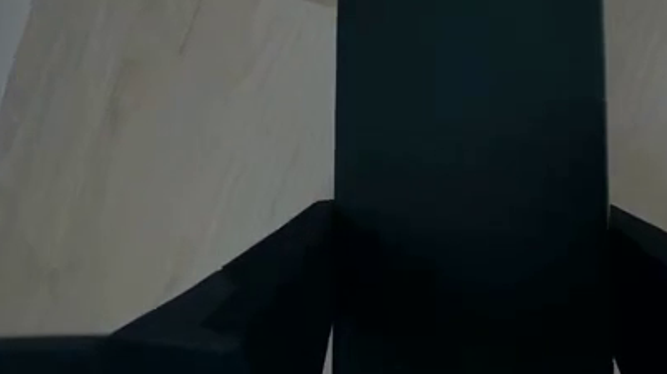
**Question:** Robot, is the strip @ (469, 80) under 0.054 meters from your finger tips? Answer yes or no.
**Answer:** Yes.

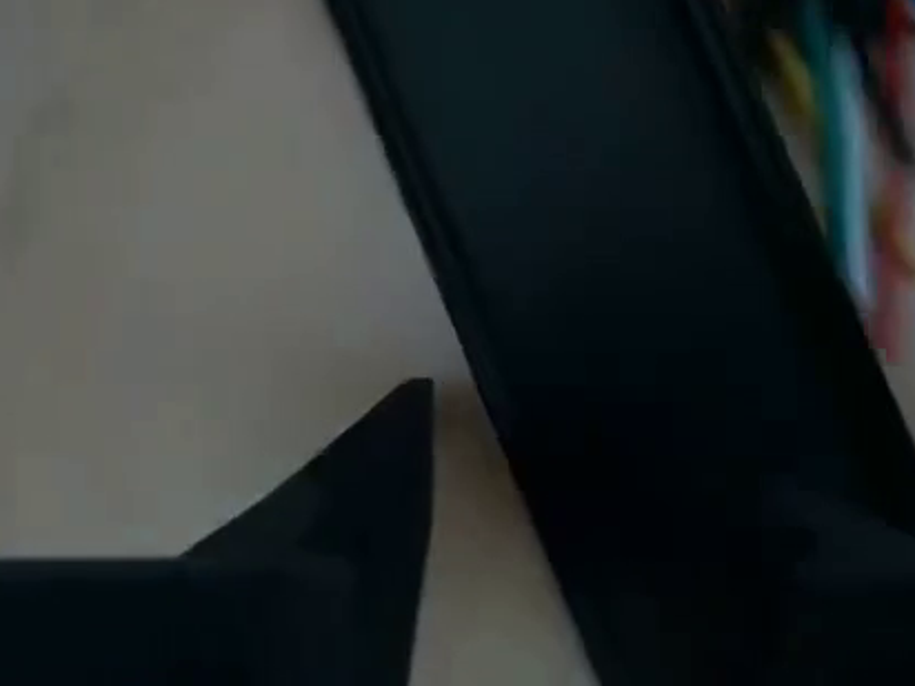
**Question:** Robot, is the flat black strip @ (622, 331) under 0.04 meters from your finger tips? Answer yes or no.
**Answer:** Yes.

